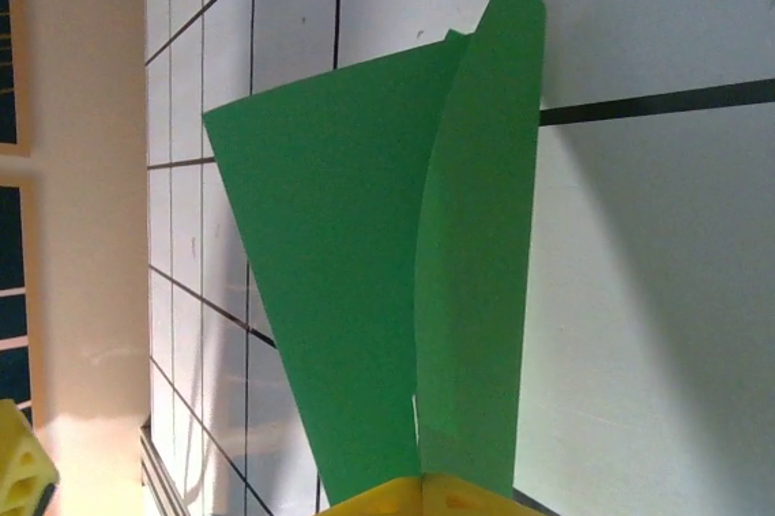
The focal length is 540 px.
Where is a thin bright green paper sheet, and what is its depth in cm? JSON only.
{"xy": [376, 176], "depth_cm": 11.6}
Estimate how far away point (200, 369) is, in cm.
41.5
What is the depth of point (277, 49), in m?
0.264
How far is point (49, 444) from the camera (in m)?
0.598
